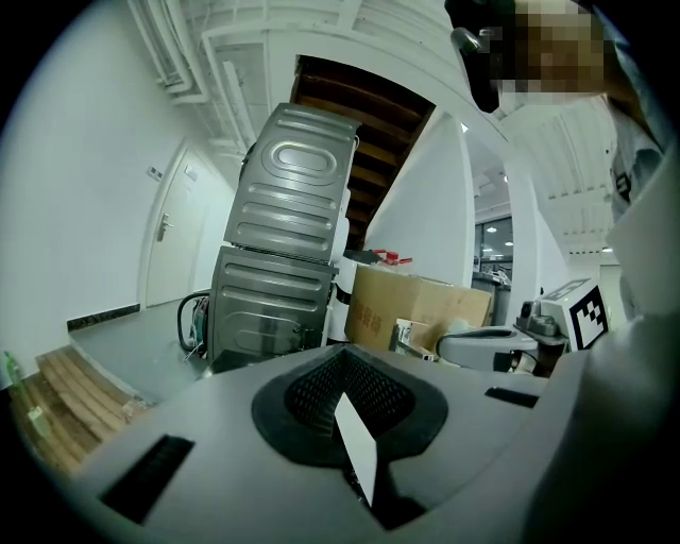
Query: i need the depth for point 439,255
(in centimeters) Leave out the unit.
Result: 109.1
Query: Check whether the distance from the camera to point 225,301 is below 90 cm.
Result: yes
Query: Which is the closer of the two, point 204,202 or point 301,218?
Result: point 301,218
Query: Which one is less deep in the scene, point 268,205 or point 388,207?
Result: point 268,205
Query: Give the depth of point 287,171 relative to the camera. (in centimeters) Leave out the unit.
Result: 65.0
